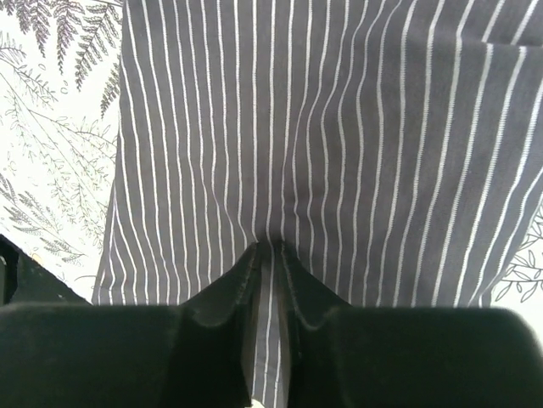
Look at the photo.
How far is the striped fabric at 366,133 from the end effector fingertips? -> Approximately 0.06 m.
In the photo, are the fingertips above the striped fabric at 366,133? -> No.
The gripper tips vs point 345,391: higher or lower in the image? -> Higher.
